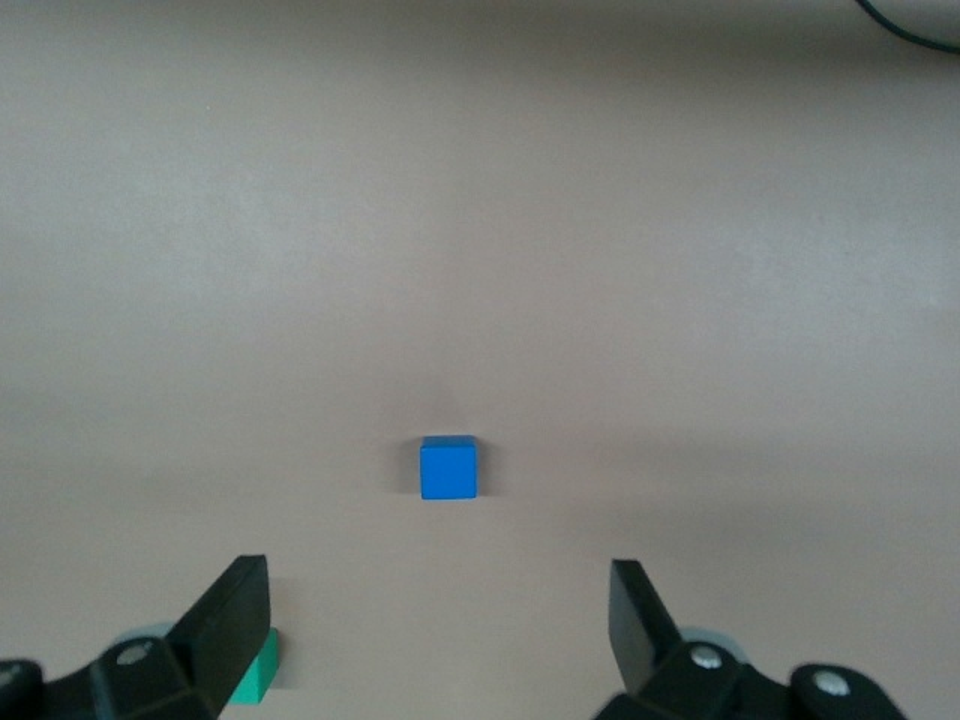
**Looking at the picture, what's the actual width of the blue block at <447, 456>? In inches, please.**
2

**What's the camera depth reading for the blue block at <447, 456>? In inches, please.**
21

